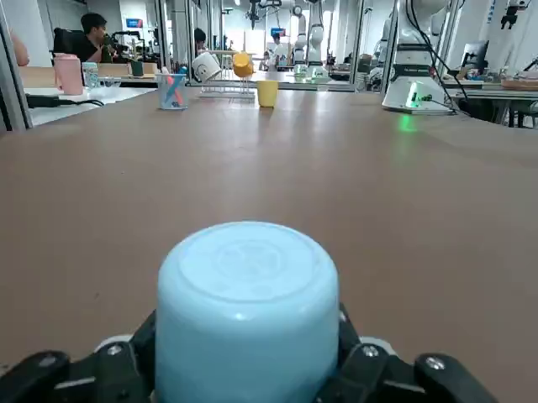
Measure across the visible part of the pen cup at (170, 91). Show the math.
Real size ≈ 7.7 cm
Edge pixels: (158, 92), (184, 90)
Size in pixels = √((184 - 158)² + (92 - 90)²) = 26 px
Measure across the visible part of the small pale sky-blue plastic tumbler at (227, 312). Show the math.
Real size ≈ 5.5 cm
Edge pixels: (157, 312), (338, 312)
Size in pixels = 338 - 157 = 181 px
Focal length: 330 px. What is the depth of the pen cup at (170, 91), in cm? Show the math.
Distance = focal length · real size / size in pixels = 330 · 7.7 / 26 = 97.7 cm
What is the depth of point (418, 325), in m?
0.197
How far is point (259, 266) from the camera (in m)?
0.103
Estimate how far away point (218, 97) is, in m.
1.276
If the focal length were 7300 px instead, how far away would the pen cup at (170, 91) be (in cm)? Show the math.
Distance = focal length · real size / size in pixels = 7300 · 7.7 / 26 = 2161.9 cm
